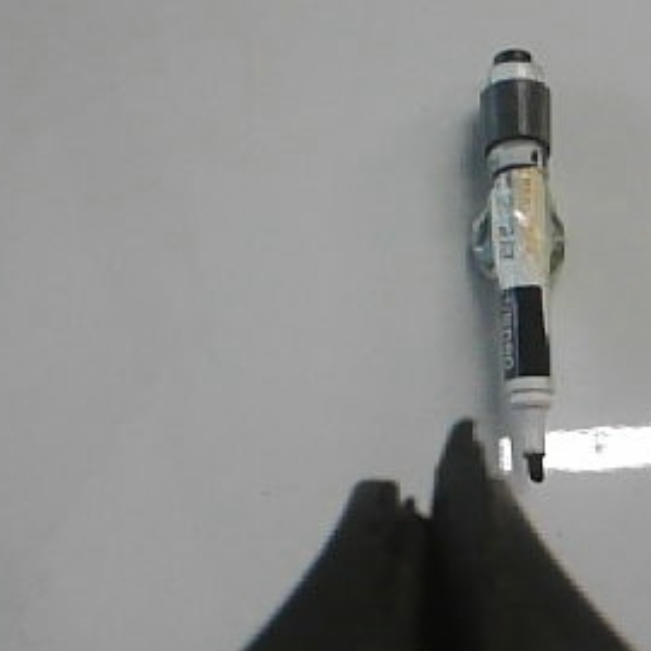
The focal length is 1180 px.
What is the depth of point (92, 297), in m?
0.375
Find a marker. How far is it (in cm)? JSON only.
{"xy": [517, 232], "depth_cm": 35.3}
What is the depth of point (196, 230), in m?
0.379
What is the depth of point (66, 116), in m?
0.385
